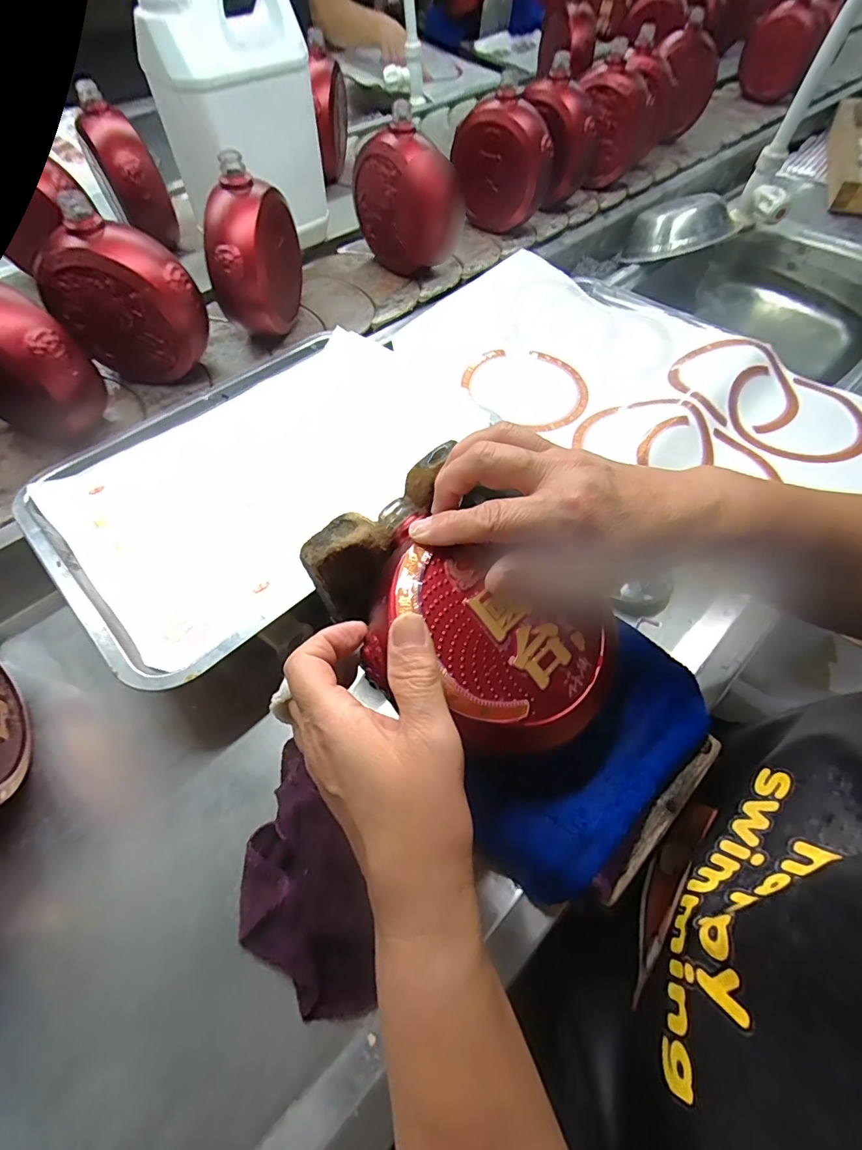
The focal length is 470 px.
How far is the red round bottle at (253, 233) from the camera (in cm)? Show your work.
Opposite edges: (238, 152), (238, 324)
True span: about 18.2 cm
Span in the image = 324 - 152 = 172 px
Depth = focal length * true span / span in the image = 470 * 18.2 / 172 = 49.7 cm
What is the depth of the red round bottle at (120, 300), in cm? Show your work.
Opposite edges: (44, 246), (203, 353)
True span: about 18.6 cm
Span in the image = sqrt((203 - 44)^2 + (353 - 246)^2) = 192 px
Depth = focal length * true span / span in the image = 470 * 18.6 / 192 = 45.5 cm
